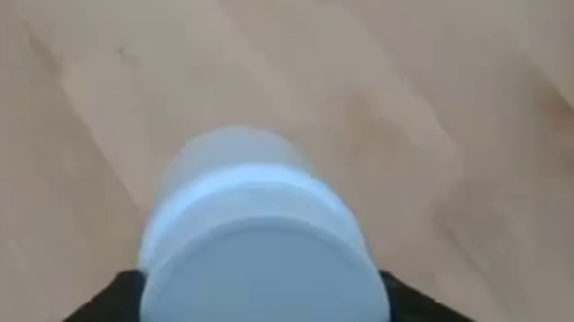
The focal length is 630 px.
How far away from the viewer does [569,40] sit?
31.2 centimetres

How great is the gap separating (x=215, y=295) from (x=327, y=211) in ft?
0.069

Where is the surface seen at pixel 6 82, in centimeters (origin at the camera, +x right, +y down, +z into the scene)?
(-15.5, -4.4, 33.4)

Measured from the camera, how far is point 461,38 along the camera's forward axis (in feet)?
1.037

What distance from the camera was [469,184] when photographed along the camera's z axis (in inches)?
12.02

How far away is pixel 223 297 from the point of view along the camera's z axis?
90mm

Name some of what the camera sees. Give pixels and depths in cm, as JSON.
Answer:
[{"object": "white pill bottle", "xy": [258, 303], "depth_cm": 9.1}]

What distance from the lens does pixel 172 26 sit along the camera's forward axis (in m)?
0.330

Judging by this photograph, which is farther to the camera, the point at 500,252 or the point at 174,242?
the point at 500,252

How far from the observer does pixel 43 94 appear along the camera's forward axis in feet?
1.085

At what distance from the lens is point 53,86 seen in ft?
1.085

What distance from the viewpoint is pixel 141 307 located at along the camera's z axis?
0.287ft

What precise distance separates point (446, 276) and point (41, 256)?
7.89 inches

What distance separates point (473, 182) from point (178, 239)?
0.774ft

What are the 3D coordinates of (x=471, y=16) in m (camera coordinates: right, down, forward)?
(0.085, -0.068, 0.317)

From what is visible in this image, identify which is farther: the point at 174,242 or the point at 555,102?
the point at 555,102

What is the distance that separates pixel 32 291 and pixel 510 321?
0.761 feet

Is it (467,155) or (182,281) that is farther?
(467,155)
